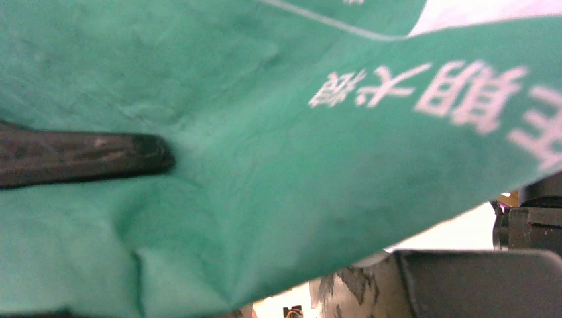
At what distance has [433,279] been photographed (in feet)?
0.102

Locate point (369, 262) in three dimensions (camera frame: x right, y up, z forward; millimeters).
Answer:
(13, -15, 43)

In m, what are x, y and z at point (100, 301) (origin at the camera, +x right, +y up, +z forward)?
(-0.020, -0.015, 0.030)

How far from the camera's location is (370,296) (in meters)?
0.043

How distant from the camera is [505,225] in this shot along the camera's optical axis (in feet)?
0.878

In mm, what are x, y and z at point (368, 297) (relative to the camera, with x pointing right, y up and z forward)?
(13, -21, 44)

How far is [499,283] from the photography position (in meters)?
0.031

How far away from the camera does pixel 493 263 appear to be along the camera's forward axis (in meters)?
0.032

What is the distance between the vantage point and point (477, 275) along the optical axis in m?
0.031

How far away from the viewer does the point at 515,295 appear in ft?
0.098

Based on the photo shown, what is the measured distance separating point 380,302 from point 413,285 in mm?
10

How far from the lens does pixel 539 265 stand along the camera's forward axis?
0.032m

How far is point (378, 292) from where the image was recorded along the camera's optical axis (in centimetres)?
4.0
